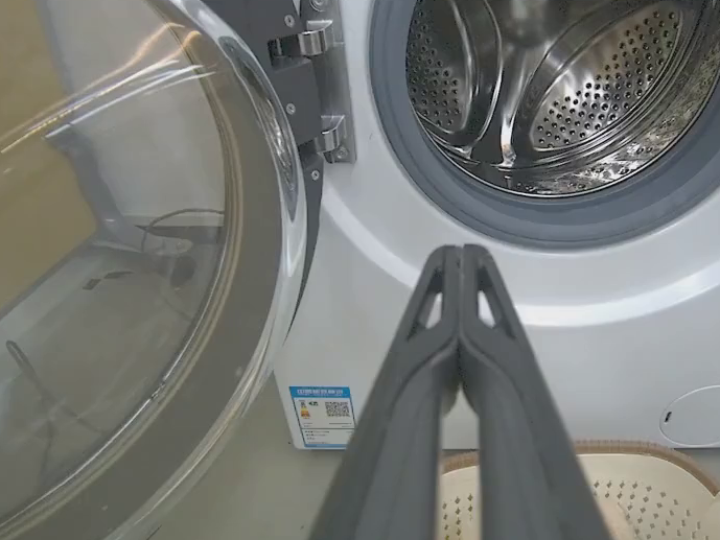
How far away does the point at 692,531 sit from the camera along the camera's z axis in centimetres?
42.9

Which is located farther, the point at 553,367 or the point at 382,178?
the point at 553,367

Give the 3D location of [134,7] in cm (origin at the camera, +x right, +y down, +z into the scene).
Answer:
(-9.5, -11.1, 22.7)

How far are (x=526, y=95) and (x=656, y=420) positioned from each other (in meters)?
0.497

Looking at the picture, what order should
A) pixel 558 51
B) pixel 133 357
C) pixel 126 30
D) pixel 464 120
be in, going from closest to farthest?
pixel 126 30 < pixel 133 357 < pixel 558 51 < pixel 464 120

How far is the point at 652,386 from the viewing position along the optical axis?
0.522m

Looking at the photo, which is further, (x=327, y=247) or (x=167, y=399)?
(x=327, y=247)

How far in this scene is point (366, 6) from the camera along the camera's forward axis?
38.1 centimetres

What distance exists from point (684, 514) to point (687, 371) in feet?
0.473

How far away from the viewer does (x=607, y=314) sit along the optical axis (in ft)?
1.582

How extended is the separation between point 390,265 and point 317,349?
0.438 ft

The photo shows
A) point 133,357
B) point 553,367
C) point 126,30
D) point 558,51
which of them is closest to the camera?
point 126,30

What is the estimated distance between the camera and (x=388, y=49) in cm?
39.4

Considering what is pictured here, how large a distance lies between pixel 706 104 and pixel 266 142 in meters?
0.390

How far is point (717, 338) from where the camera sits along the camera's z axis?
0.470 m

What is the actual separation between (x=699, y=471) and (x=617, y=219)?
0.797 ft

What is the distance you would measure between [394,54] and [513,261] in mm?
221

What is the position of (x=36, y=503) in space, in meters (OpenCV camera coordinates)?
(-0.166, 0.121, 0.307)

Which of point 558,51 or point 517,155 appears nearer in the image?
point 558,51

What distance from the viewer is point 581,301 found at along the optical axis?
491 millimetres

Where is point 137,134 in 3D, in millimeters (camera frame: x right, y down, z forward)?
(-104, -65, 261)

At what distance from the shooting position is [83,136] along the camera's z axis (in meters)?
0.254

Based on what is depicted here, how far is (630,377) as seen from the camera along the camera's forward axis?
1.700ft
